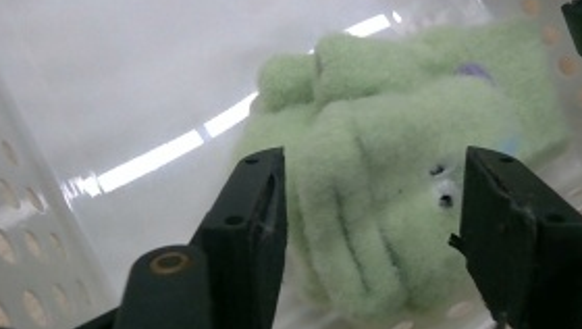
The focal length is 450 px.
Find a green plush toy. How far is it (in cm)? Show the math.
Position in the image: (375, 107)
Endpoints: (372, 40), (448, 294)
Size in pixels = √((448 − 372)² + (294 − 40)²) = 265 px
Physical size ≈ 8.2 cm
Depth = focal length × physical size ÷ size in pixels = 450 × 8.2 ÷ 265 = 13.9 cm
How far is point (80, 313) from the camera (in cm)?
12.3
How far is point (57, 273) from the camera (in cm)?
12.5
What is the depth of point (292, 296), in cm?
16.1
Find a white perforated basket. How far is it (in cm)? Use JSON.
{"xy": [100, 13], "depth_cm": 16.6}
